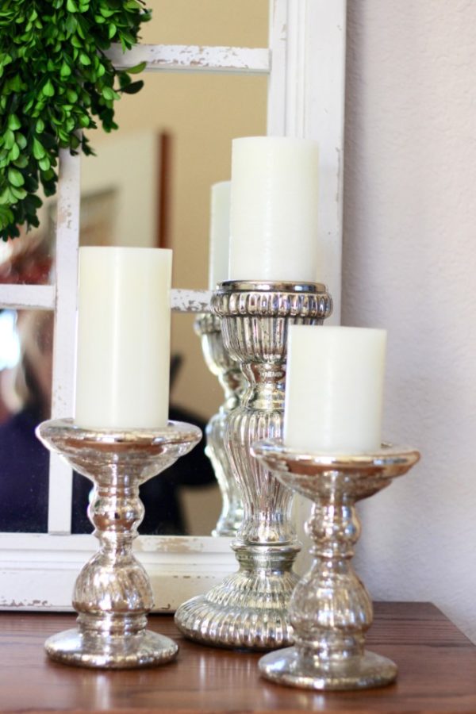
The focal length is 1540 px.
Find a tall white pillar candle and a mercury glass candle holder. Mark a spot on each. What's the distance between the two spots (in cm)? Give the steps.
Tall white pillar candle: at (124, 338), depth ≈ 123.5 cm
Mercury glass candle holder: at (258, 487), depth ≈ 133.0 cm
Gap across the image ≈ 16.7 cm
Depth gap = 133.0 - 123.5 = 9.5 cm
Straight-line distance = √(gap across the image² + depth gap²) = √(16.7² + 9.5²) = 19.2 cm
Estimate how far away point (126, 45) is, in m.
1.45
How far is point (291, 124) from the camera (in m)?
1.49
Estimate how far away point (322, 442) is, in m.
1.19
